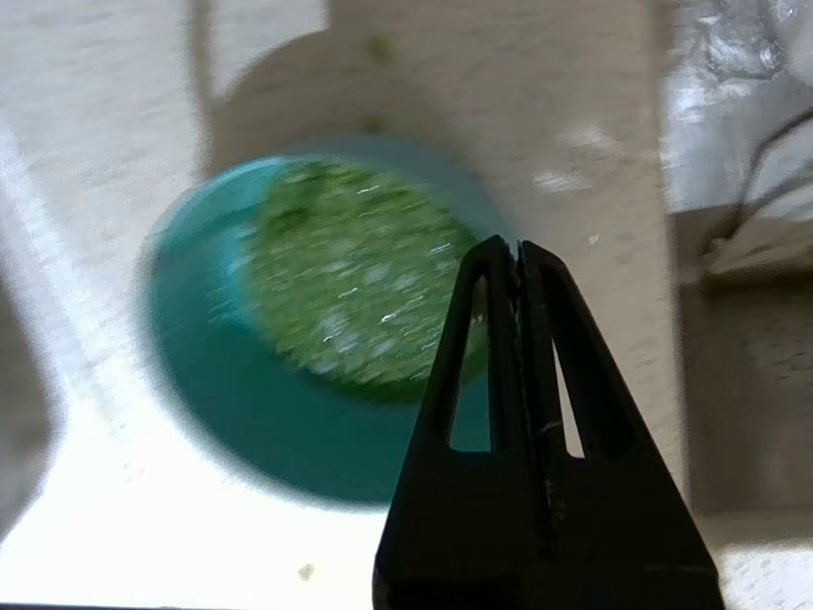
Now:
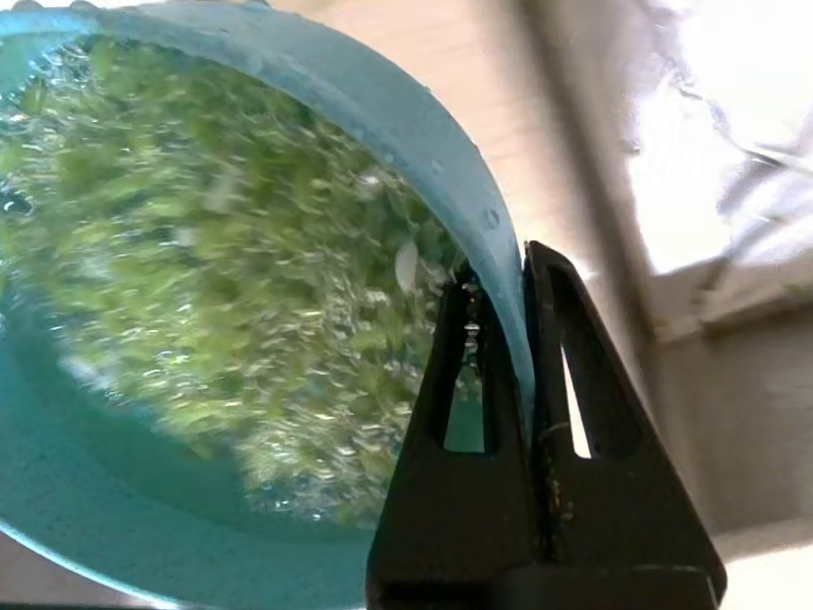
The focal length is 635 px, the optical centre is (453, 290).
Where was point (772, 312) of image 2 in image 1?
[781, 275]
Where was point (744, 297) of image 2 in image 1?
[761, 253]
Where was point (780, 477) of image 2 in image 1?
[786, 454]
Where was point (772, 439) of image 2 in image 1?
[777, 411]
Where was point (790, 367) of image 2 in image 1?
[799, 336]
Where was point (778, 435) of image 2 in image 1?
[784, 407]
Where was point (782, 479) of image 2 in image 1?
[789, 457]
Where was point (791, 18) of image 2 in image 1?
out of view
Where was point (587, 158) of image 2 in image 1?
hidden
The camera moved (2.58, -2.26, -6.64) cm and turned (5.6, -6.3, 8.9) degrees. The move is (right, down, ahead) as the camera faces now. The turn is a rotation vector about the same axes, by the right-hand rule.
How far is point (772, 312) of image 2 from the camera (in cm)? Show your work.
In image 1: (781, 275)
Lens distortion: small
Corrected for the turn = (781, 275) rotated by (-5.6, 6.3, -8.9) degrees = (872, 278)
Parallax in x = 872 - 772 = 100 px
Pixels from centre = 872 - 453 = 419 px
Depth = (focal length × move right - pixels from centre × move ahead) / parallax = (635 × 2.58 - 419 × (-6.64)) / 100 = (1638.3 - (-2782.16)) / 100 = 4420.46 / 100 = 44.2 cm
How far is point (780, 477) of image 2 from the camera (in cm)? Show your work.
In image 1: (786, 454)
Lens distortion: small
Corrected for the turn = (786, 454) rotated by (-5.6, 6.3, -8.9) degrees = (921, 471)
Parallax in x = 921 - 780 = 141 px
Pixels from centre = 921 - 453 = 468 px
Depth = (focal length × move right - pixels from centre × move ahead) / parallax = (635 × 2.58 - 468 × (-6.64)) / 141 = (1638.3 - (-3107.52)) / 141 = 4745.82 / 141 = 33.7 cm
